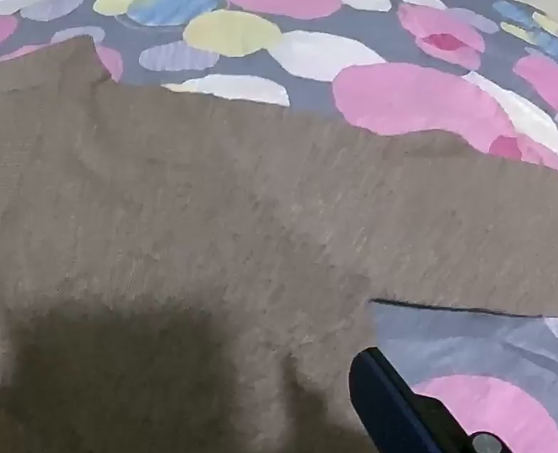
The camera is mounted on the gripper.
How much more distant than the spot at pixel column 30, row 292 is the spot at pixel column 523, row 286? about 0.041 m
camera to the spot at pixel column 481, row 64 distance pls about 0.423 m
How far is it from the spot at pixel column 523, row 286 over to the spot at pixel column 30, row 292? about 0.256 m
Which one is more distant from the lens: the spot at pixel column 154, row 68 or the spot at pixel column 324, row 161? the spot at pixel column 154, row 68
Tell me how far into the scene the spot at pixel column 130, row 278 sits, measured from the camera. about 0.189 m
